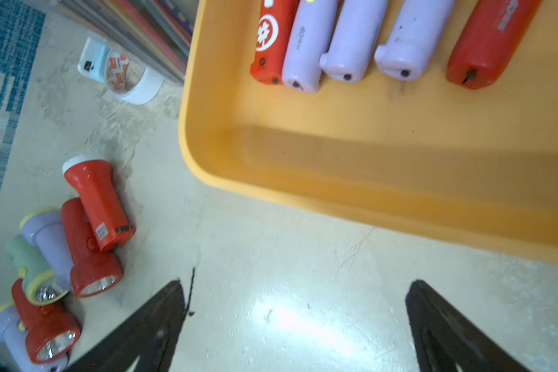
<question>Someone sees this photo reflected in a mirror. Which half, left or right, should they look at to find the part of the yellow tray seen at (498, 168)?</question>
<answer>Left</answer>
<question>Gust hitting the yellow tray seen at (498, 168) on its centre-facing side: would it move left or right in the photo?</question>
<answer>Right</answer>
